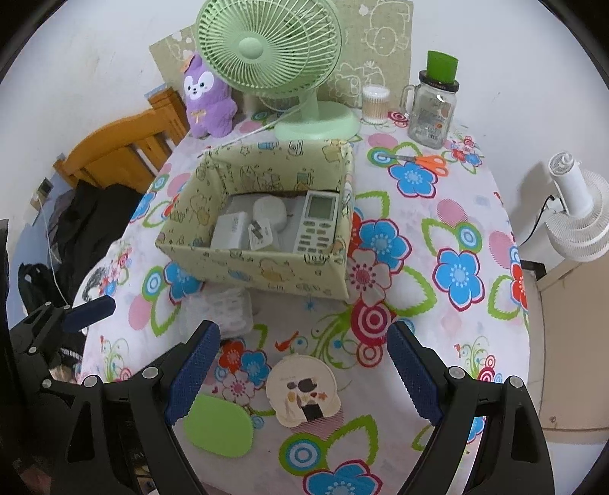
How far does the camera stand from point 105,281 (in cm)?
33.5

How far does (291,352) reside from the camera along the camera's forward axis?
24.5cm

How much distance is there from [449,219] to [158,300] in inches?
17.53

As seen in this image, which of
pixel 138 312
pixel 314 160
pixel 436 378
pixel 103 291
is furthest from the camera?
pixel 103 291

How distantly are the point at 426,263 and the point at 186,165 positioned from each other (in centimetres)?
49.1

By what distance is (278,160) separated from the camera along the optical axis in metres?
0.275

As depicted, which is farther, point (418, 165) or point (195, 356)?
point (418, 165)

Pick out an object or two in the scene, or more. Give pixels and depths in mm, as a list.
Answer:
- patterned yellow box [267, 268]: 200 mm
- round cream compact [300, 390]: 217 mm
- white remote [318, 222]: 281 mm
- green oval case [219, 425]: 208 mm

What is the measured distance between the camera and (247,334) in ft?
0.854

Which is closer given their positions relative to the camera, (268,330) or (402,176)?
(268,330)

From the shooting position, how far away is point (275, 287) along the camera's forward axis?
0.806 ft

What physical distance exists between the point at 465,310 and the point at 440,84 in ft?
1.117

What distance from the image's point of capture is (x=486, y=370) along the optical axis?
19.2cm

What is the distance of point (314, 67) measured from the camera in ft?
0.757

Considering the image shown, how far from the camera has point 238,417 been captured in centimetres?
21.2

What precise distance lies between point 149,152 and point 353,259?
29.66 inches

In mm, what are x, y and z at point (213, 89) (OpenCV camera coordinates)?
(-189, -362, 372)

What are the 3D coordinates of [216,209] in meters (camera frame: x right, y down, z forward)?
(-0.123, -0.073, 0.314)
